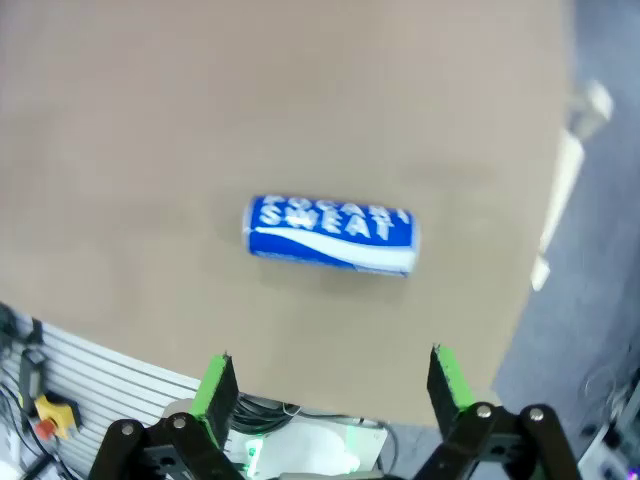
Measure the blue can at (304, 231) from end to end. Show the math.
Actual size: about 13.1 cm
Edge pixels: (243, 225), (418, 243)
Size in pixels = sqrt((418 - 243)^2 + (243 - 225)^2) = 176 px
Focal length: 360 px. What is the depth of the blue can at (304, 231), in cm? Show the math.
Distance = focal length * actual size / size in pixels = 360 * 13.1 / 176 = 26.8 cm
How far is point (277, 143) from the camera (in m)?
0.301
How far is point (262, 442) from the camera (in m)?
0.471
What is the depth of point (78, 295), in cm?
34.6
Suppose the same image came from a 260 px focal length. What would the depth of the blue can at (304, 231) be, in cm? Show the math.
Distance = focal length * actual size / size in pixels = 260 * 13.1 / 176 = 19.4 cm
